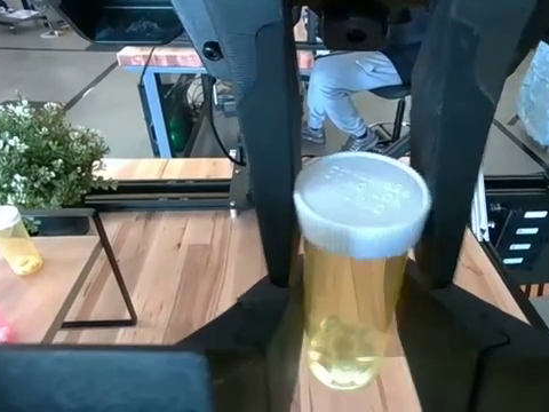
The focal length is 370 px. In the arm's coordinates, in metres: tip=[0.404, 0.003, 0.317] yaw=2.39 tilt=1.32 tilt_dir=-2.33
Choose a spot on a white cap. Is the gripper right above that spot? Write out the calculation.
White cap: at (361, 206)
Going straight down, the gripper lands at: (355, 273)
Gap right in the image ≈ -0.003 m
Gap up in the image ≈ -0.015 m, after correcting for the viewing angle (in raw pixels, the point is above the landing spot)
Image right, in the arm's axes = (cos(yaw), sin(yaw)) = (cos(2.39), sin(2.39)) = (-0.731, 0.683)
Image up, in the arm's axes = (-sin(yaw), cos(yaw)) = (-0.683, -0.731)
Move = gap right * image right + gap up * image up = -0.003 * (-0.731, 0.683) + (-0.015) * (-0.683, -0.731) = (0.012, 0.009) m
New position = tip + move = (0.404, 0.003) + (0.012, 0.009) = (0.416, 0.012) m
Length of the move = sqrt(0.012^2 + 0.009^2) = 0.015 m
Lined up (within 0.02 m)? 0.015 < 0.02, so yes
